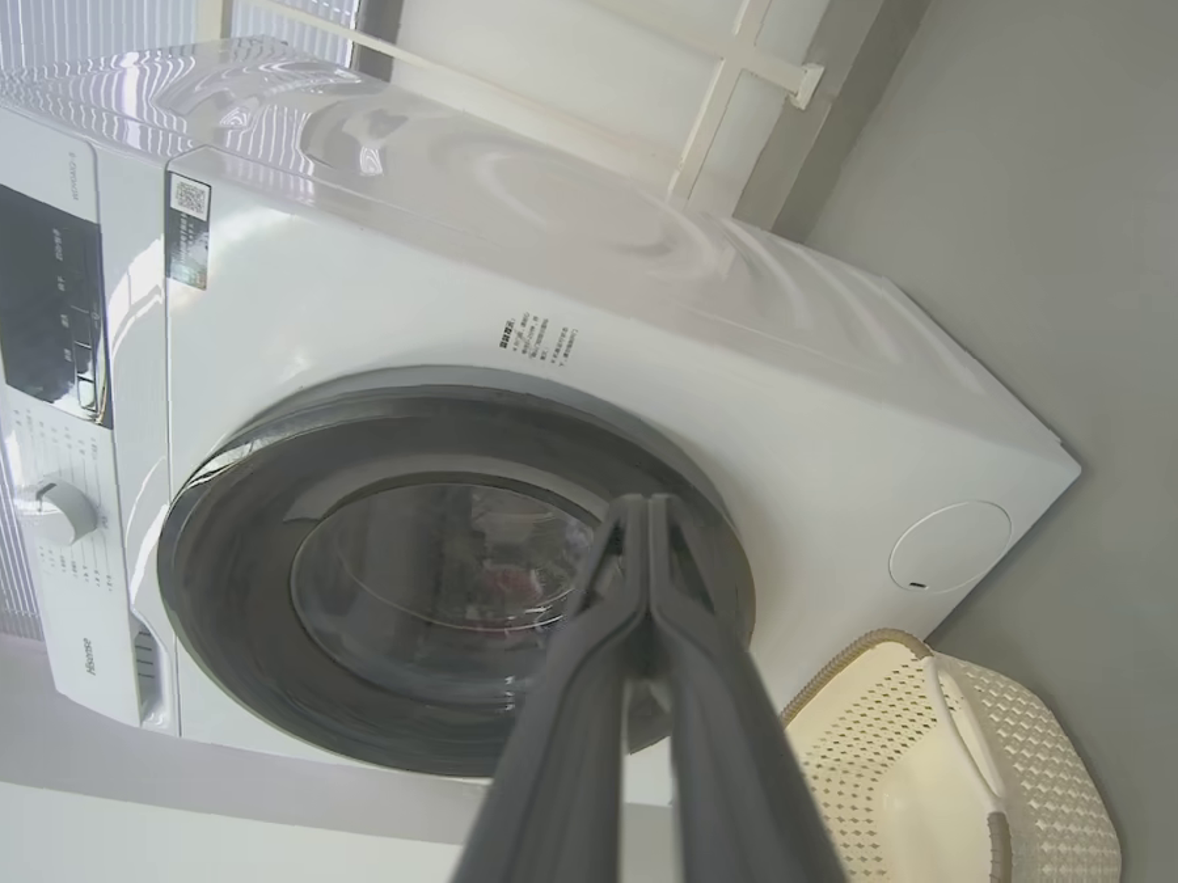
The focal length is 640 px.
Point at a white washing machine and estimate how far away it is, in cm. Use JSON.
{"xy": [371, 337], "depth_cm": 40.2}
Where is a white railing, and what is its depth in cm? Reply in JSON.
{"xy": [743, 59], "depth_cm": 101.0}
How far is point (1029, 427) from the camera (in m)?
0.496
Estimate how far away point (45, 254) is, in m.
0.383
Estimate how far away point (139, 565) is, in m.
0.503
